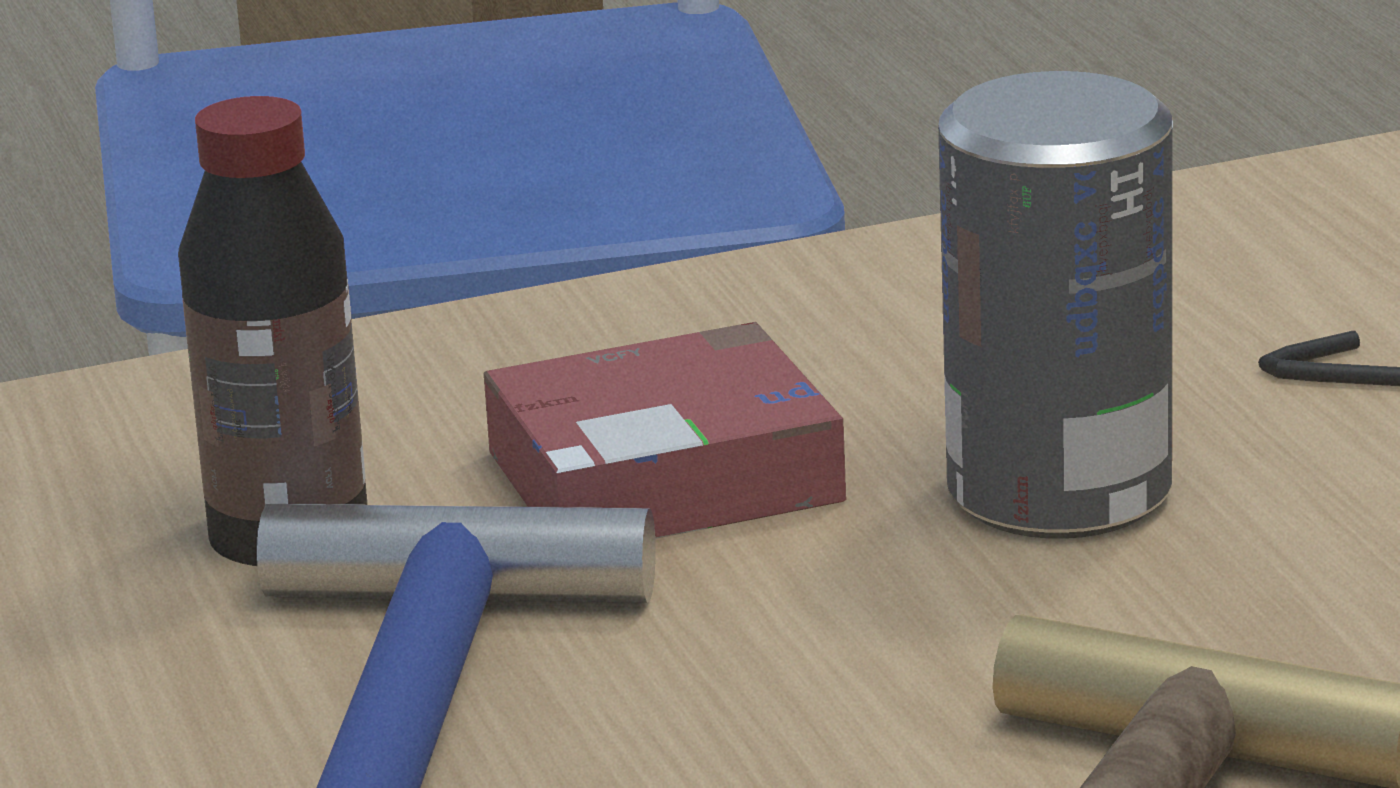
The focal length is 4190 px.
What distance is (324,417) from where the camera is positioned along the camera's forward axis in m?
1.201

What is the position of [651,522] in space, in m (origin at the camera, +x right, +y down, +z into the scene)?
(-0.014, 0.036, 1.186)

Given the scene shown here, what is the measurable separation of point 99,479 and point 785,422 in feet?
0.705

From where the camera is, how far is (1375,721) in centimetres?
106.0

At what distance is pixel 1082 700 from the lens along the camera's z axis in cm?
109.3

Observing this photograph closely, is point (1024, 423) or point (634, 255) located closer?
point (1024, 423)

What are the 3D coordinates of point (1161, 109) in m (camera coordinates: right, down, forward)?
(0.130, -0.080, 1.180)

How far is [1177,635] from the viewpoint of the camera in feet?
3.781

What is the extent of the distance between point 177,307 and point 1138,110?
1.337 m

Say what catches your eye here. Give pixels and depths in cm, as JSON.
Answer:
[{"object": "box", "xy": [669, 430], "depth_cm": 122.0}, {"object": "bottle", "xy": [266, 326], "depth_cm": 118.3}]

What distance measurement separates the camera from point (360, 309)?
2.462m

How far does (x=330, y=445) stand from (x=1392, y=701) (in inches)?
12.72

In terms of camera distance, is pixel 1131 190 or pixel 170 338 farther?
pixel 170 338

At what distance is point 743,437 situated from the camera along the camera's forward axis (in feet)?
3.989

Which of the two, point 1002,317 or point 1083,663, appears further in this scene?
point 1002,317

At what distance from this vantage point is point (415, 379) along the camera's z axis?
1.329 meters

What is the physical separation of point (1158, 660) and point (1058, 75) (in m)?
0.200

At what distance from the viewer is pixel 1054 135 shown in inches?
45.81
